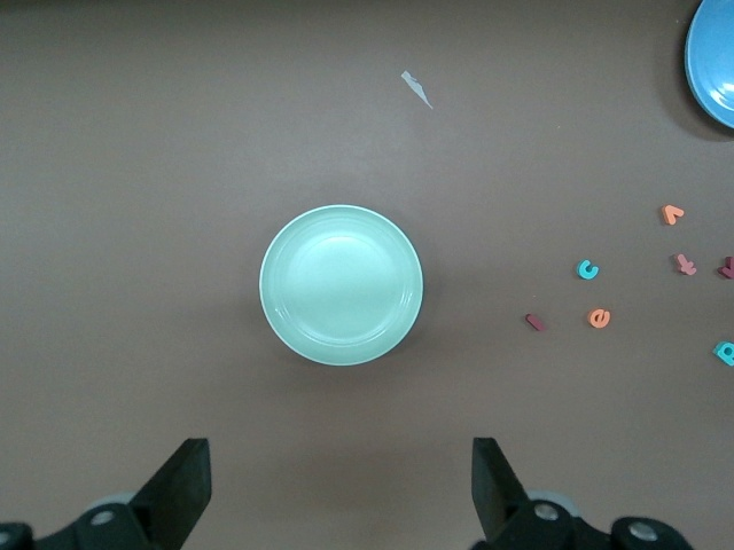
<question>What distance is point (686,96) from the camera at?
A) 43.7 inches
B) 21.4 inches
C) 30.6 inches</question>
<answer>B)</answer>
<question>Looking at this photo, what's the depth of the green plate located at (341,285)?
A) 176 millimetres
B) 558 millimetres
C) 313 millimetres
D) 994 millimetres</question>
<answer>B)</answer>
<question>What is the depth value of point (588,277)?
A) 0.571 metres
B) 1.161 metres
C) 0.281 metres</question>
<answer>A)</answer>
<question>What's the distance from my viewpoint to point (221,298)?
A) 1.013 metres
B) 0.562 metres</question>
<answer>B)</answer>
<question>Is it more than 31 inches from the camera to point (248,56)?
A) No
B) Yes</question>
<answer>A)</answer>
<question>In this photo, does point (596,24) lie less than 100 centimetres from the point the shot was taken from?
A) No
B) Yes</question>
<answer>B)</answer>
